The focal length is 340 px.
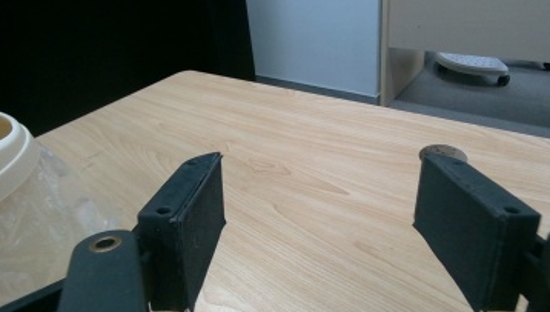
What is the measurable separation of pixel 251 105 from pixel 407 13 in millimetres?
1102

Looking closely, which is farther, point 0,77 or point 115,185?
point 0,77

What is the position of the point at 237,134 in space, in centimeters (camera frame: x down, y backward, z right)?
(-3.0, -46.2, -5.1)

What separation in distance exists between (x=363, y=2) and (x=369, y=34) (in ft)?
0.452

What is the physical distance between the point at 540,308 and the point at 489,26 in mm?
1413

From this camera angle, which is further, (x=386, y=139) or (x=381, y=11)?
(x=381, y=11)

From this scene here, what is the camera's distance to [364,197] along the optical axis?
322 millimetres

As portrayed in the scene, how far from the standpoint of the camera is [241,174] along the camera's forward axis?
0.383 metres

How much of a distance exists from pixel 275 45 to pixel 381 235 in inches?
65.31

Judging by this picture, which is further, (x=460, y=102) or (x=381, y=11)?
(x=460, y=102)

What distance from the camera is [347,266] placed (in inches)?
10.29

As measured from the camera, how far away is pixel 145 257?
69 millimetres

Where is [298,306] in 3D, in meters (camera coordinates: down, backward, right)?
(0.109, -0.241, 0.018)

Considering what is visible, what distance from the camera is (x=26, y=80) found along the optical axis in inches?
46.91

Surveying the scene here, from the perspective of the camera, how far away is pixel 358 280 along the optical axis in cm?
25.0

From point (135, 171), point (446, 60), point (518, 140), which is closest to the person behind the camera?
point (518, 140)

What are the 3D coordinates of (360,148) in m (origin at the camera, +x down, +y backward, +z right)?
(-0.009, -0.391, 0.102)

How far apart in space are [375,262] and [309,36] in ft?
5.049

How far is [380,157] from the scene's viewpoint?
0.371 metres

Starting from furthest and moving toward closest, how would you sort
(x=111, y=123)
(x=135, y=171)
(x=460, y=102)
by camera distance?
(x=460, y=102), (x=111, y=123), (x=135, y=171)

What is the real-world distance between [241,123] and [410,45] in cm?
117.5

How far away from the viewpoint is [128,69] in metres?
1.449

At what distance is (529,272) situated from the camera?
0.209 ft
